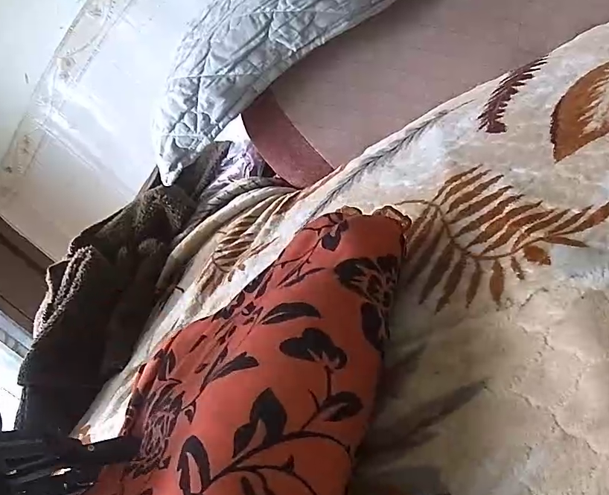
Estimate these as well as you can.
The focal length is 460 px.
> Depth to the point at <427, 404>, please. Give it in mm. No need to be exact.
The point at <427, 404> sits about 201 mm away.
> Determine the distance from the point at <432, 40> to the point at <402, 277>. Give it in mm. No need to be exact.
~373 mm
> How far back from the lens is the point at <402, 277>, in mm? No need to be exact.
Depth: 298 mm.
